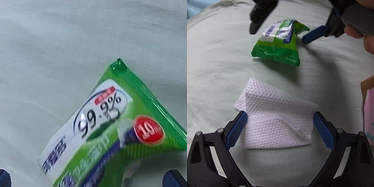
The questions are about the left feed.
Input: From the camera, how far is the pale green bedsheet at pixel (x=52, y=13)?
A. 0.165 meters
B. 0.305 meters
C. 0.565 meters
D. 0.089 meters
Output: A.
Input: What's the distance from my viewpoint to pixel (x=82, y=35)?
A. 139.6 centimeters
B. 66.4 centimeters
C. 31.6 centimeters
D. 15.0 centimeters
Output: D.
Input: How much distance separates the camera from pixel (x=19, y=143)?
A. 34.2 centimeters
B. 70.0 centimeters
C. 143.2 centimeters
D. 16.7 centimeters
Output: D.
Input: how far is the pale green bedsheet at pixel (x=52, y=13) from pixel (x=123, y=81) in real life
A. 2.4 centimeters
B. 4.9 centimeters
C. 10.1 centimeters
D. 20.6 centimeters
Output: C.
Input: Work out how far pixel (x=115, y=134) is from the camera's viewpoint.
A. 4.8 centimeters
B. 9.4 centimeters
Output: B.
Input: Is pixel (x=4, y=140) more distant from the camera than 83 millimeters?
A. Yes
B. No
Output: A.
